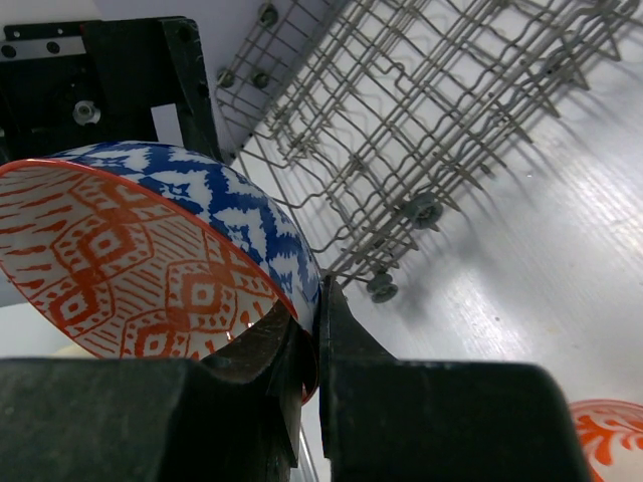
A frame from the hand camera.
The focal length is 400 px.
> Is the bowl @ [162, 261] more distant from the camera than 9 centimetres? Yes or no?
Yes.
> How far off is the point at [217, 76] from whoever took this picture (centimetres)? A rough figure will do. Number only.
67
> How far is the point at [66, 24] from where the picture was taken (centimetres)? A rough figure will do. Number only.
21
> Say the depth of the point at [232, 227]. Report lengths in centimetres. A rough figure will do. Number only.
10
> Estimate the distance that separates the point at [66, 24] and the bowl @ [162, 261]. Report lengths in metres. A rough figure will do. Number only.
0.15
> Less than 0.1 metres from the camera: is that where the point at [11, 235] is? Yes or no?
No.
